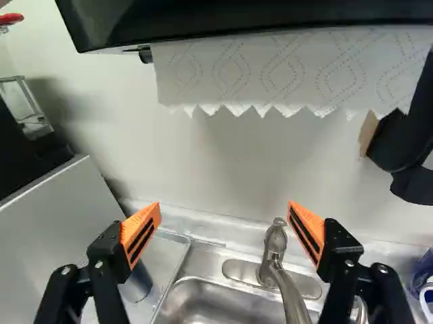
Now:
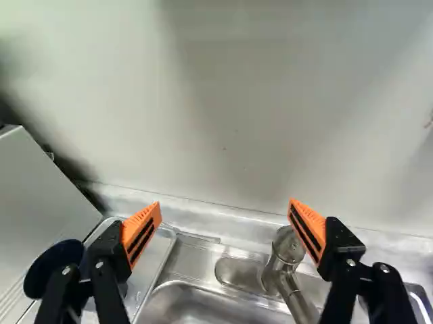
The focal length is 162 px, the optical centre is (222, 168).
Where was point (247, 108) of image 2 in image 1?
[245, 147]
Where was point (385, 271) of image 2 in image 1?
on the gripper
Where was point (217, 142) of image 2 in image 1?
[225, 168]
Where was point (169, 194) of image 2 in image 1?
[186, 207]
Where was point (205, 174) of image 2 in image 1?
[215, 191]
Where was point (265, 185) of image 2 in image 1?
[260, 199]
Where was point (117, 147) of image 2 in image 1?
[151, 171]
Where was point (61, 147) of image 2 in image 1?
[105, 170]
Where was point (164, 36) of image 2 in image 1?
[196, 107]
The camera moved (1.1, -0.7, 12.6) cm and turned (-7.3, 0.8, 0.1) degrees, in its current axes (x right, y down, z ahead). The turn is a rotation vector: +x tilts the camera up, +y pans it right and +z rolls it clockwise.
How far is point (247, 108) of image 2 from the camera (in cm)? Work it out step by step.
Same point in image 1: (245, 147)
Lens distortion: small
Without the rotation = (245, 147) rotated by (7.3, -0.8, -0.1) degrees = (243, 126)
Shift in y = 126 - 108 = 18 px
Pixels from centre = 126 - 168 = -42 px
Depth = (focal length * move down - pixels from centre * move ahead) / shift = (162 * (-0.7) - (-42) * 12.6) / 18 = (-113.4 - (-529.2)) / 18 = 415.8 / 18 = 23.1 cm
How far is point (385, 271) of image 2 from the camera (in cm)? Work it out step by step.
Same point in image 1: it moves with the camera, so can't triangulate
Depth: about 9.6 cm
